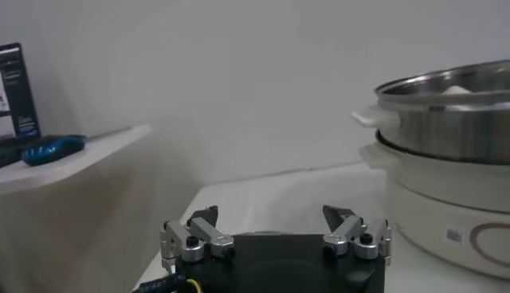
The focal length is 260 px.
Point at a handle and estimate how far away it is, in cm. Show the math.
Location: (374, 117)
Opposite edges: (351, 117), (398, 117)
Size in the image = 398 − 351 = 47 px
Actual size ≈ 6.5 cm
Depth = focal length × actual size ÷ size in the image = 260 × 6.5 ÷ 47 = 36.0 cm
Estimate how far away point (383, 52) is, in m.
0.620
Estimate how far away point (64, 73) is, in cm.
70.0
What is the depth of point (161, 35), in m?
0.651
